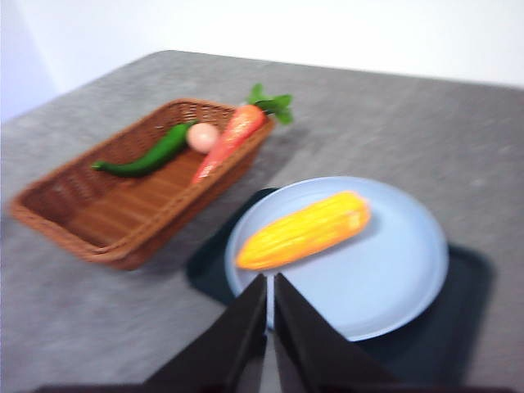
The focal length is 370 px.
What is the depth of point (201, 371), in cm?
6.8
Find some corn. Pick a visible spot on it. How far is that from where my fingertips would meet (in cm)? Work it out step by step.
Where the fingertips would meet: at (271, 284), depth ≈ 12.3 cm
Corn: at (308, 231), depth ≈ 34.6 cm
Forward = object depth − fingertip depth = 34.6 − 12.3 = 22.3 cm
Right of the fingertips ≈ 3.6 cm
Down from the fingertips ≈ 0.4 cm
Total distance = √(forward² + right² + down²) = √(22.3² + 3.6² + 0.4²) = 22.6 cm
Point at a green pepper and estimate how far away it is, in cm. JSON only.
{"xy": [172, 142], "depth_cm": 52.8}
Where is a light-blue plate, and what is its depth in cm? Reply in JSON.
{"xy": [375, 280], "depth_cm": 34.2}
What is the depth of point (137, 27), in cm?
100.8
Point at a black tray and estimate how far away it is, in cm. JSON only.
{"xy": [428, 351], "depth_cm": 29.0}
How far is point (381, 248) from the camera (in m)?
0.368
